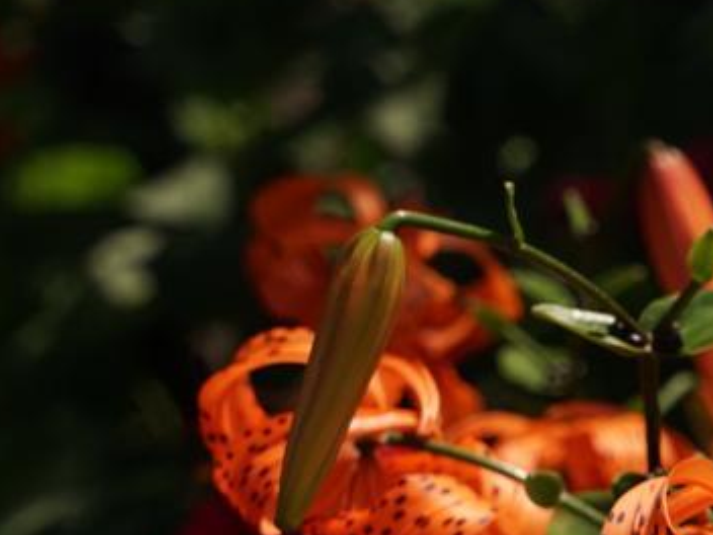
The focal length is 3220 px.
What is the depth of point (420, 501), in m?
0.767
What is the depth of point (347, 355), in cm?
72.3
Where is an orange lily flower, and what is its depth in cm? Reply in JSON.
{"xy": [256, 499], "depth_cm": 79.3}
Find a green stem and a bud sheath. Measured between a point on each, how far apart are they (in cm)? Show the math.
Green stem: at (513, 250), depth ≈ 73.0 cm
Bud sheath: at (341, 365), depth ≈ 72.2 cm
Offset across the image ≈ 4.6 cm
Depth offset = 73.0 − 72.2 = 0.8 cm
Distance = √(offset across the image² + depth offset²) = √(4.6² + 0.8²) = 4.7 cm
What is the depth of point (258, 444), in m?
0.798
